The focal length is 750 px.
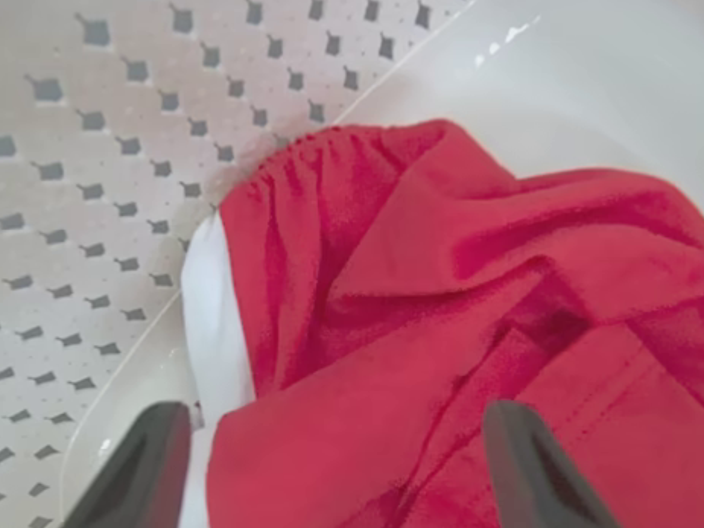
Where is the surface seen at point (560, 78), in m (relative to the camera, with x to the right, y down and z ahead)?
(0.057, -0.050, 0.207)

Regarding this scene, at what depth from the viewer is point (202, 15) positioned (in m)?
0.140

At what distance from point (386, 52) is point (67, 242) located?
93 millimetres

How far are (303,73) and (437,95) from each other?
4.9cm

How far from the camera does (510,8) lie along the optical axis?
0.659 ft

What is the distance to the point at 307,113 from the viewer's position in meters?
0.196

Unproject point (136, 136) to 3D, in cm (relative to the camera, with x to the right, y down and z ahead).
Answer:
(-4.3, -2.6, 15.3)

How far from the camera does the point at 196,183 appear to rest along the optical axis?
18.4 centimetres

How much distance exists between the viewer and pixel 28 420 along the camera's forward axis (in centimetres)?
19.4

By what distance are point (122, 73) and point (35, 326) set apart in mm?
68

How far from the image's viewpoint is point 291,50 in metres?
0.169

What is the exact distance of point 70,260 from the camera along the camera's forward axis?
16.6 centimetres

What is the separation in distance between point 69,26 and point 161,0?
0.017m

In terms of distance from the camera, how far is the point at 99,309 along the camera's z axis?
18.7 centimetres

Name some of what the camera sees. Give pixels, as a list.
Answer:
- clothing (537, 311)
